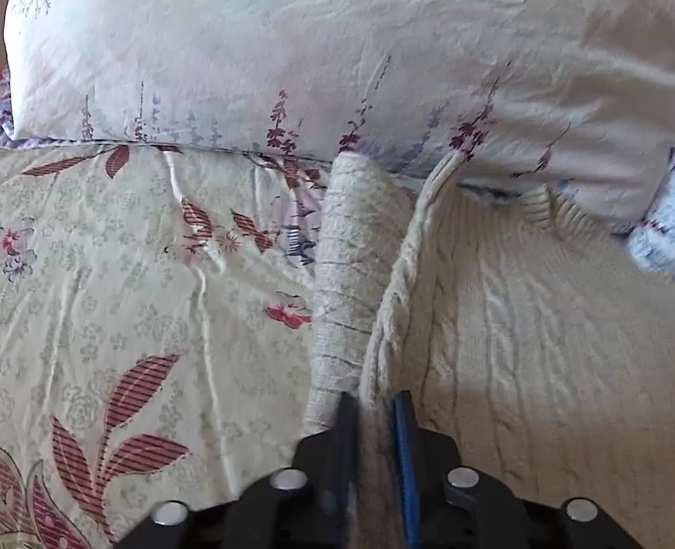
- Let me check the distance from the surface at (620, 134) to the surface at (97, 55). Give it in mm. Return JSON.
- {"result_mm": 318}
- Let me check the distance from the surface at (122, 352) to the surface at (574, 174). Give it in mm. Return JSON.
- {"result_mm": 276}
- Let me check the distance from the surface at (133, 471) to the surface at (423, 105). Give it in mm. Return JSON.
- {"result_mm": 200}
